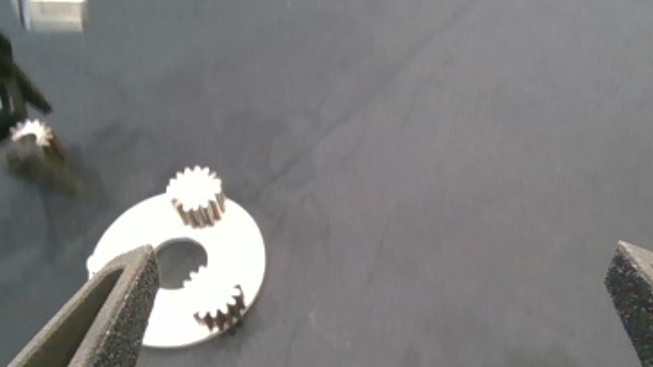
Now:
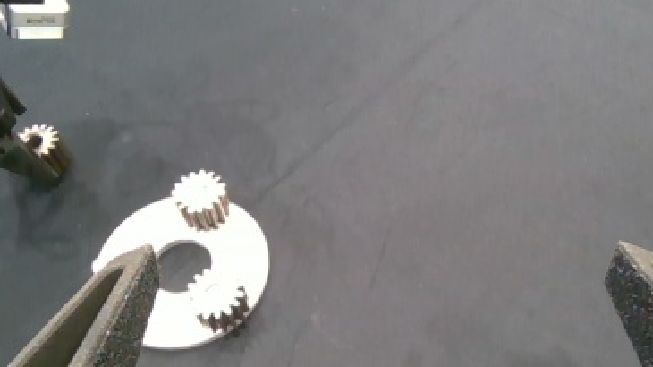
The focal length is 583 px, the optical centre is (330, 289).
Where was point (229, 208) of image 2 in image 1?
[225, 205]
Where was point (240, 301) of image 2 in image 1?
[237, 299]
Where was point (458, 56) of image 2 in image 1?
[456, 51]
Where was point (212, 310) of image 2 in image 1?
[208, 309]
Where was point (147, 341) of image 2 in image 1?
[146, 340]
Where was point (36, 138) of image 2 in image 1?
[30, 135]
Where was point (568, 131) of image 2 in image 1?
[565, 127]
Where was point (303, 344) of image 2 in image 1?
[300, 342]
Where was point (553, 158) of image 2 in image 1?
[551, 154]
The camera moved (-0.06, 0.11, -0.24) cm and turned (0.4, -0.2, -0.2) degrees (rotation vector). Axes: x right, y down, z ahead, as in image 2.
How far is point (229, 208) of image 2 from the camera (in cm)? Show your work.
Match in image 1: (225, 205)
Lens distortion: small
Corrected for the turn = (225, 205) rotated by (-0.4, 0.2, 0.2) degrees = (227, 209)
Disparity in x = 227 - 229 = -2 px, too small to triangulate
Depth by eye ≈ 48.2 cm
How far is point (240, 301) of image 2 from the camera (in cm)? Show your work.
Match in image 1: (237, 299)
Lens distortion: small
Corrected for the turn = (237, 299) rotated by (-0.4, 0.2, 0.2) degrees = (239, 303)
Disparity in y = 303 - 301 = 2 px, too small to triangulate
Depth by eye ≈ 42.1 cm
